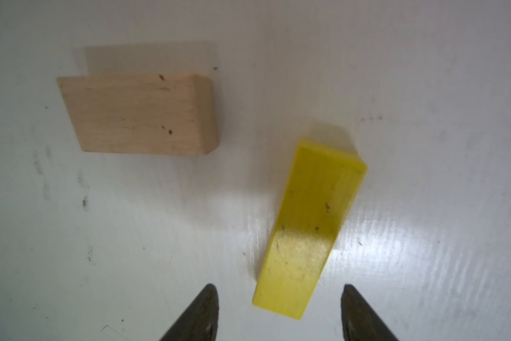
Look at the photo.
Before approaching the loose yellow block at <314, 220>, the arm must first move 1 cm to the right and 4 cm up.
